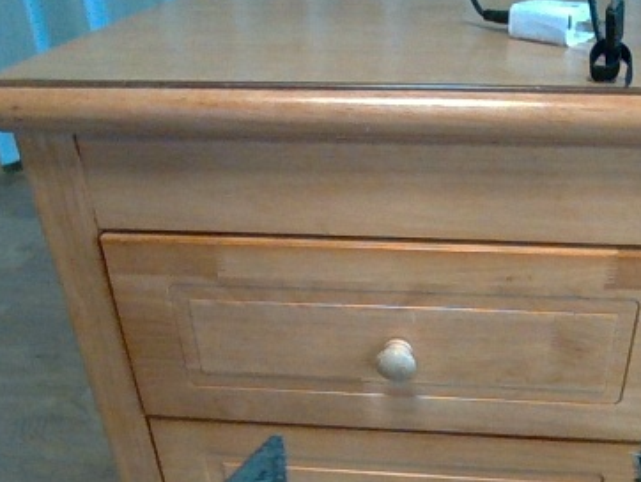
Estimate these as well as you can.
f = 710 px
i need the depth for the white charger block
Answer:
about 453 mm
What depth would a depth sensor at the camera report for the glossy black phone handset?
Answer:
not in view
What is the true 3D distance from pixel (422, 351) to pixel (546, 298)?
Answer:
about 87 mm
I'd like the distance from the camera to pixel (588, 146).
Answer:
about 370 mm
